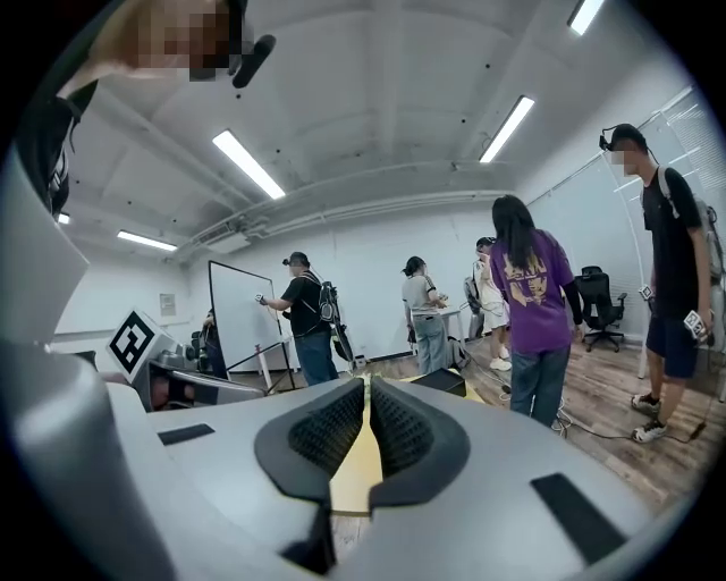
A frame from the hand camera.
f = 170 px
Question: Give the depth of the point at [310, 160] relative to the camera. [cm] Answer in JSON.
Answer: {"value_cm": 262.8}

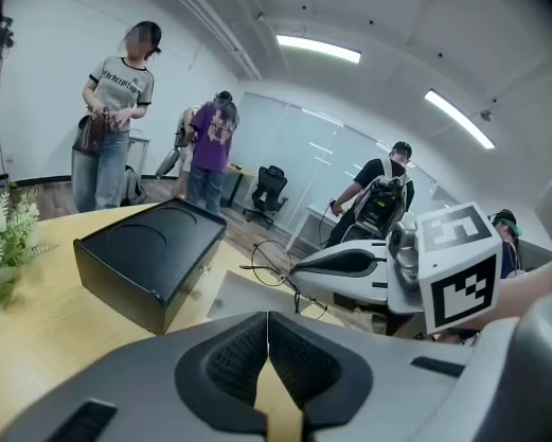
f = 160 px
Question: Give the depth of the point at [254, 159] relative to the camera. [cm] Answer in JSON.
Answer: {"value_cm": 349.2}

